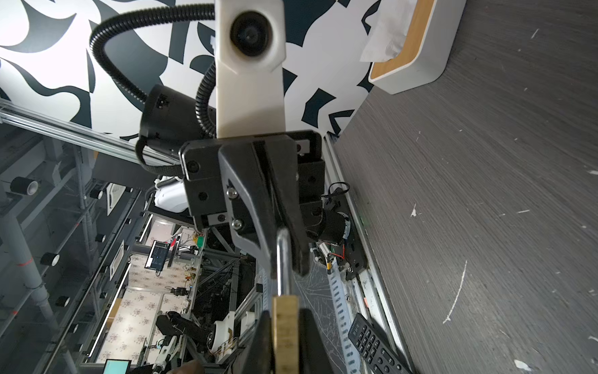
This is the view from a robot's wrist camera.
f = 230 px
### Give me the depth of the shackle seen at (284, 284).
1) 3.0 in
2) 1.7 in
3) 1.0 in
1

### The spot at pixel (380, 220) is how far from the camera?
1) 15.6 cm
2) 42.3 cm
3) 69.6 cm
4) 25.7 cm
2

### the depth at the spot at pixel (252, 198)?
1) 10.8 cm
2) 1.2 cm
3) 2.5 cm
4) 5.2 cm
1

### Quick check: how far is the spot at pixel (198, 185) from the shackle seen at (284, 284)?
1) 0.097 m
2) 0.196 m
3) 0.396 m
1

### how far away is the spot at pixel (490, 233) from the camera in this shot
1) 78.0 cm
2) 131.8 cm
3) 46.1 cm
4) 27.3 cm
4

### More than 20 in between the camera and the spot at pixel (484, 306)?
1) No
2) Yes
1

